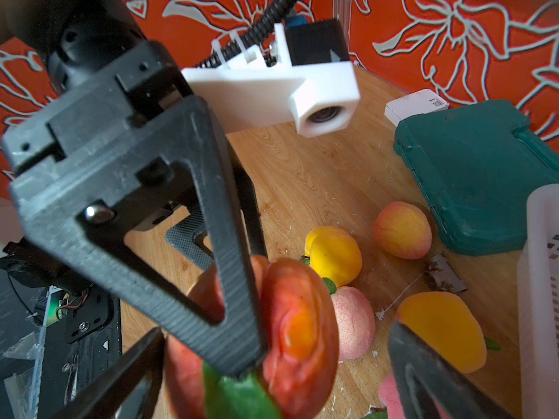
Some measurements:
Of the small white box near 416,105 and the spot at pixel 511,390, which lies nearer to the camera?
The spot at pixel 511,390.
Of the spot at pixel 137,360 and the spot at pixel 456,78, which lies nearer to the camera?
The spot at pixel 137,360.
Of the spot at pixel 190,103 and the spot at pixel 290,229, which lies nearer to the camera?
The spot at pixel 190,103.
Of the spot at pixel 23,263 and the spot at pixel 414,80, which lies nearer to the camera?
The spot at pixel 23,263.
